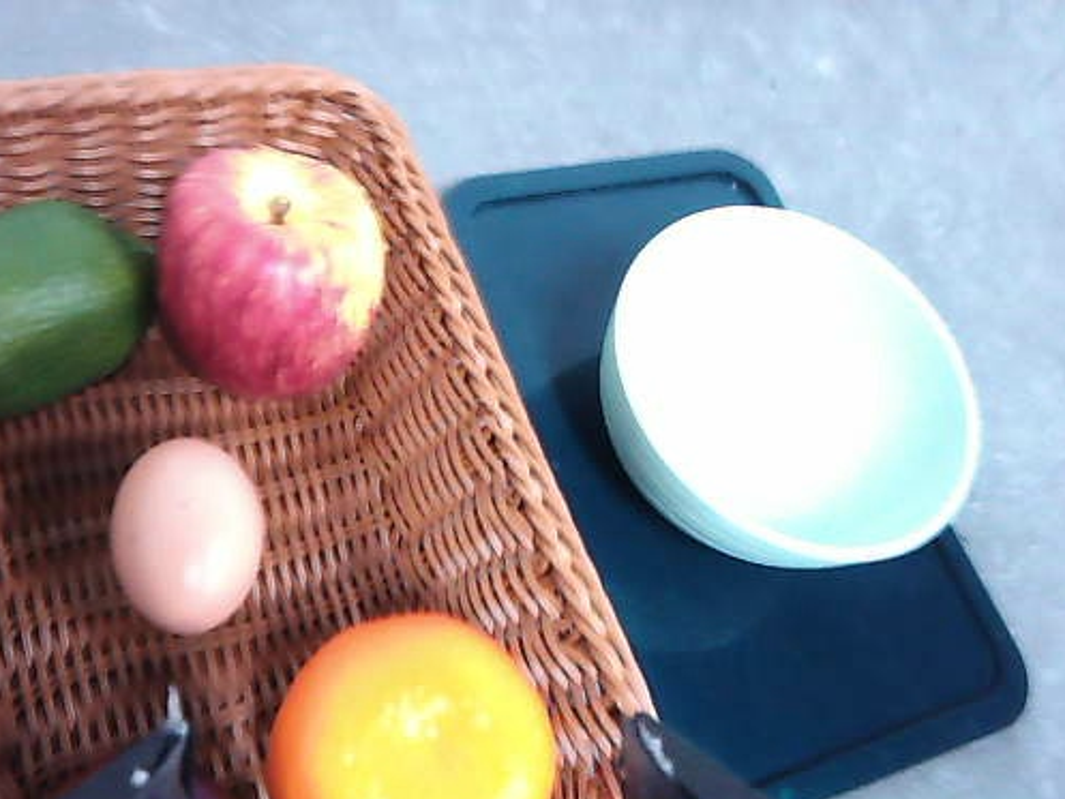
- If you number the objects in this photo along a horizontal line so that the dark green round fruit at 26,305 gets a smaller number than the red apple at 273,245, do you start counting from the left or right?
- Left
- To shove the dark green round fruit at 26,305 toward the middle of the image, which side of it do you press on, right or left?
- Left
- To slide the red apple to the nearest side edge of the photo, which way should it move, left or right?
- Left
